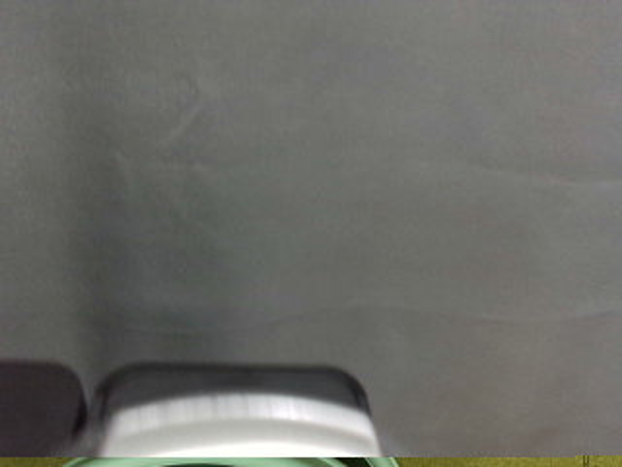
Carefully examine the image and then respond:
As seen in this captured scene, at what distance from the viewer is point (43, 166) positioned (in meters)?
0.369

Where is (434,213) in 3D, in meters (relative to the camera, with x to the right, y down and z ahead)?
(0.083, -0.014, 0.433)

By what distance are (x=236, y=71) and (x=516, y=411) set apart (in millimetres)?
395

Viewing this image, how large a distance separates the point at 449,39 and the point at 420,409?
0.317 m

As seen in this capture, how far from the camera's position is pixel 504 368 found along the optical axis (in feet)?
1.693

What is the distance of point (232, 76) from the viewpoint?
0.349 metres

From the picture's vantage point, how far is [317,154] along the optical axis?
38.9 cm

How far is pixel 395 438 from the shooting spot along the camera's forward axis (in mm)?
543

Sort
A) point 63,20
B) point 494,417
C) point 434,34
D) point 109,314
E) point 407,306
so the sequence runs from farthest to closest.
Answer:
point 494,417 > point 407,306 > point 109,314 > point 434,34 > point 63,20

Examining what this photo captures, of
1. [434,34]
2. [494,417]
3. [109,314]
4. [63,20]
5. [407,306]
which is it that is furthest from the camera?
[494,417]

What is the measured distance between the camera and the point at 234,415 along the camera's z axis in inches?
4.35

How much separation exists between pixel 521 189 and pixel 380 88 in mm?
135

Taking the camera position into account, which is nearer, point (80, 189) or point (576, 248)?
point (80, 189)

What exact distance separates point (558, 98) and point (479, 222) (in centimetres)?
10.1

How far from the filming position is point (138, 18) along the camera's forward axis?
0.327m

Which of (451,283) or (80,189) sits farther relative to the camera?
(451,283)

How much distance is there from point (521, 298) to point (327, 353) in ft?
0.532

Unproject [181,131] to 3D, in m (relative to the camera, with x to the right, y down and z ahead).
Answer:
(-0.083, -0.061, 0.358)

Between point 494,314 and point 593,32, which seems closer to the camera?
point 593,32

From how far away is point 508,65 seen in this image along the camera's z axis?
38.7 cm

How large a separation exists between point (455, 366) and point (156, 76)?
33.5cm

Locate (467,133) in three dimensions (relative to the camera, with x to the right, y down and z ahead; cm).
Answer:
(10.0, -6.8, 40.6)

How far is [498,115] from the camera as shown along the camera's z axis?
402 mm
